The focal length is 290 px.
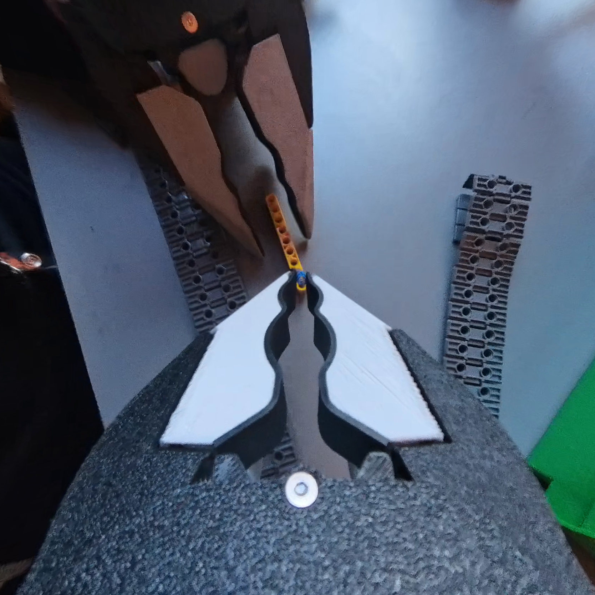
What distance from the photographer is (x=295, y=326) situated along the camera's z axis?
7.55 inches

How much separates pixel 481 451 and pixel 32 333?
10.07 inches

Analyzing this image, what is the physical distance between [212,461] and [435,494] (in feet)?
0.144

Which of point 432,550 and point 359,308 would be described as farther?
point 359,308

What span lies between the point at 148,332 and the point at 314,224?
5.29 inches

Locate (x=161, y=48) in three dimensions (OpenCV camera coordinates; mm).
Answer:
(-57, -104, 125)

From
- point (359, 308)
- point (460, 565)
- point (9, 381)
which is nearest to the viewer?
point (460, 565)

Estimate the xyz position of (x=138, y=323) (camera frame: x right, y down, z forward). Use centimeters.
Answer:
(-10.5, 1.8, 19.3)

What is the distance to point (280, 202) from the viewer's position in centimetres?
20.7

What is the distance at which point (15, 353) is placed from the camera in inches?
7.37

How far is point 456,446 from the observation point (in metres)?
0.061

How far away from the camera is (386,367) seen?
82 millimetres

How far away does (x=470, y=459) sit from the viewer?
0.059 metres

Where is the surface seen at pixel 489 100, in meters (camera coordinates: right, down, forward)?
(0.146, -0.149, 0.219)

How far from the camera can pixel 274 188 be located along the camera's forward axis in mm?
209

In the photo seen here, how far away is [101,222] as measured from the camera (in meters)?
0.205

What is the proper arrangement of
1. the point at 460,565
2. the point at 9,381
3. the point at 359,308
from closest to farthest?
the point at 460,565 → the point at 359,308 → the point at 9,381

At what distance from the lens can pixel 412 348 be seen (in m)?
0.088

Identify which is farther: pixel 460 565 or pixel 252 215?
pixel 252 215

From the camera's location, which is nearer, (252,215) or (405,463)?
(405,463)

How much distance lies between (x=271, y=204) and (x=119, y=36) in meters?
0.103

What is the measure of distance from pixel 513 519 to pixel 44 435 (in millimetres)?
275

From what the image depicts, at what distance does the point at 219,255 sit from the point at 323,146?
11.1cm
